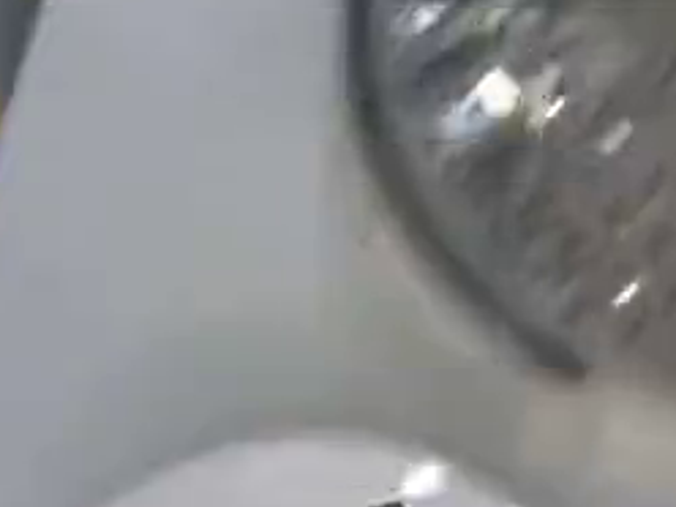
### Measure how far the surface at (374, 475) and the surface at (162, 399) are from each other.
113mm

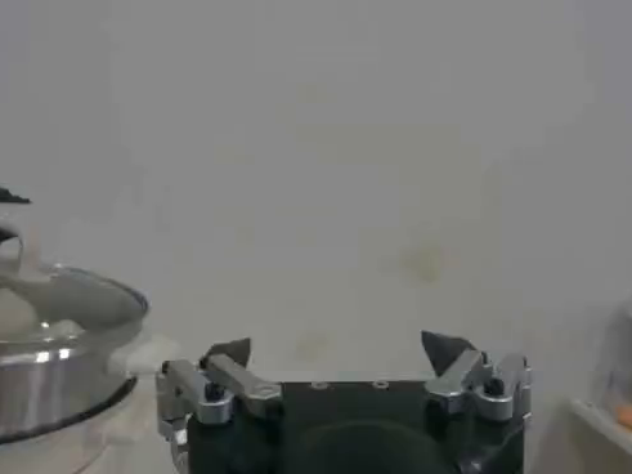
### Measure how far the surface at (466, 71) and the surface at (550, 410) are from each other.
590mm

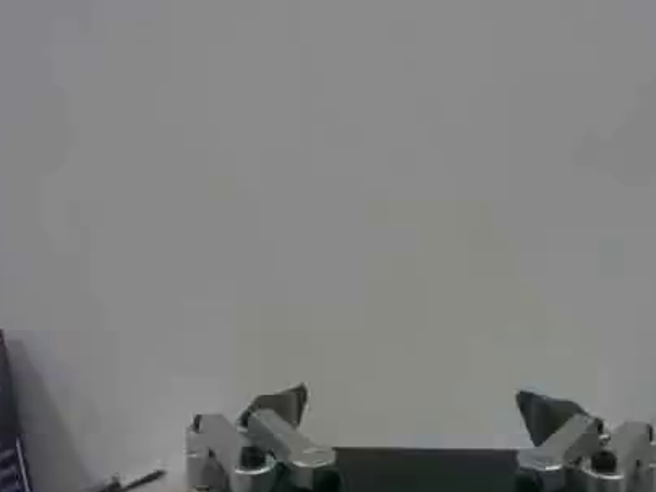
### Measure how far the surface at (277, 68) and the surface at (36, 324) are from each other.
447mm

